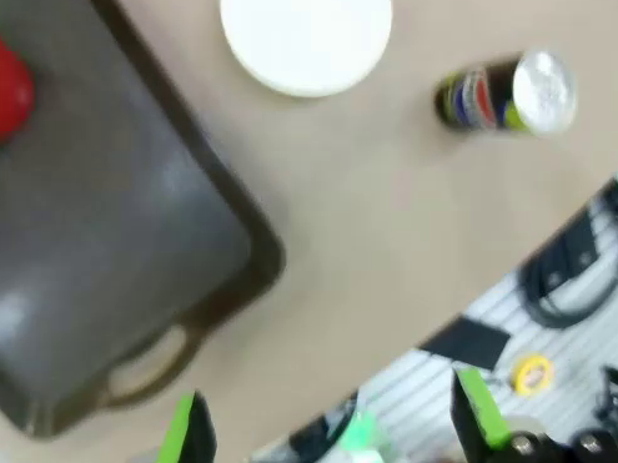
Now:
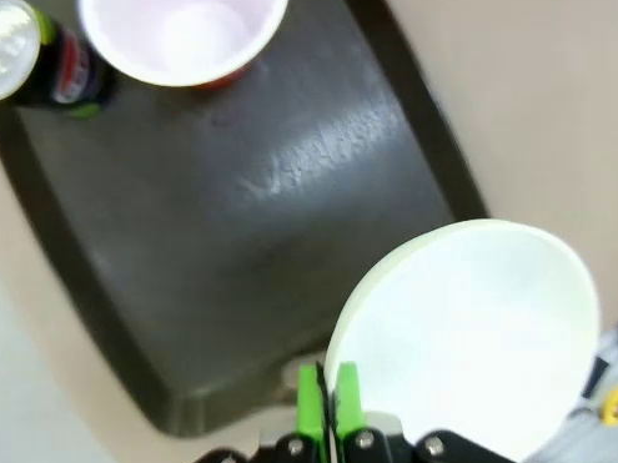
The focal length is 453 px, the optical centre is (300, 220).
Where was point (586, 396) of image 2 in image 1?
[490, 368]
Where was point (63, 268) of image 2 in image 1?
out of view
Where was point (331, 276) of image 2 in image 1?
[131, 289]
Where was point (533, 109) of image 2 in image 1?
hidden
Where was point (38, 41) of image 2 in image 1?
out of view
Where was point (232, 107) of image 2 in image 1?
[19, 150]
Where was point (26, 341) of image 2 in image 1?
out of view
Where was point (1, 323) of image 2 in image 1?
out of view
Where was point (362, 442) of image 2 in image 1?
on the gripper
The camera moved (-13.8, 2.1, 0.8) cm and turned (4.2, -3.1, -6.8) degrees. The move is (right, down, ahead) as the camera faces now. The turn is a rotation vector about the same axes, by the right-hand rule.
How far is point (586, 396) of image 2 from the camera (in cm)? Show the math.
Same point in image 1: (490, 368)
Lens distortion: too large to triangulate
Depth by eye ≈ 48.4 cm
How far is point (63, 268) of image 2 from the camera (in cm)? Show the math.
Same point in image 1: out of view, so can't triangulate
Depth by eye ≈ 28.4 cm
